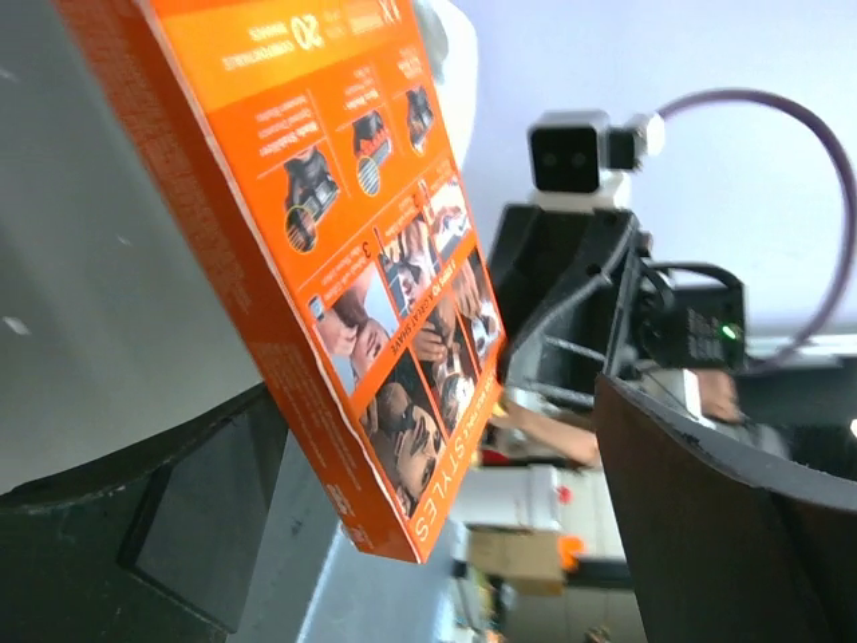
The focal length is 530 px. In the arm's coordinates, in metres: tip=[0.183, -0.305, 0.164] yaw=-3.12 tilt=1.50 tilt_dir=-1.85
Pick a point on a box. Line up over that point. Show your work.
Box: at (281, 119)
Going straight down, the gripper lands at: (417, 391)
Gap right in the picture ≈ -0.070 m
Gap up in the picture ≈ 0.039 m
Picture right, in the arm's axes = (cos(yaw), sin(yaw)) = (cos(-3.12), sin(-3.12)) = (-1.000, -0.022)
Picture up, in the arm's axes = (-sin(yaw), cos(yaw)) = (0.022, -1.000)
Move = gap right × picture right + gap up × picture up = -0.070 × (-1.000, -0.022) + 0.039 × (0.022, -1.000) = (0.071, -0.037) m
Goal = tip + move = (0.183, -0.305) + (0.071, -0.037) = (0.254, -0.342) m
Distance to move = √(0.071² + (-0.037)²) = 0.080 m
Lined up before moving (within 0.02 m)? 0.080 ≥ 0.02, so no
